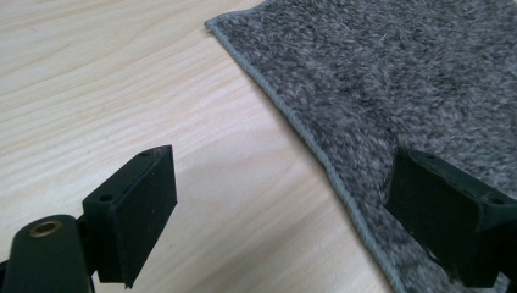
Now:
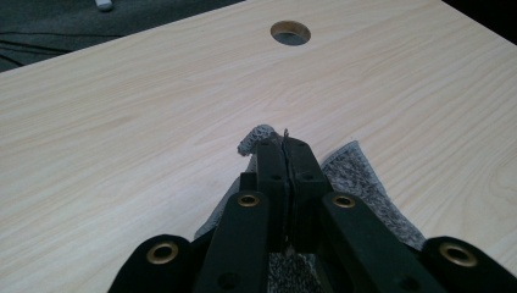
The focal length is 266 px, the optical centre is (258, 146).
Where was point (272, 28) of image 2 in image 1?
out of view
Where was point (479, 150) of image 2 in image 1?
out of view
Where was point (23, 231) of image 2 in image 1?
out of view
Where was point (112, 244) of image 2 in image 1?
[179, 0]
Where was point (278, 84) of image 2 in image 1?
out of view
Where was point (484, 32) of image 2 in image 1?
out of view
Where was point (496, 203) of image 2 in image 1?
out of view
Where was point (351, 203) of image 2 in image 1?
on the gripper
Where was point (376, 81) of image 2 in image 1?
out of view
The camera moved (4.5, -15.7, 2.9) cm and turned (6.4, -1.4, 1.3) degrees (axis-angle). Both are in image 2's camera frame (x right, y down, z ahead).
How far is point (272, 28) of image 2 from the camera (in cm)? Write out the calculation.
Same point in image 1: out of view, so can't triangulate
Depth ≈ 33.2 cm
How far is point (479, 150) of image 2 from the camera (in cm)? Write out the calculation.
Same point in image 1: out of view, so can't triangulate
Depth ≈ 25.0 cm
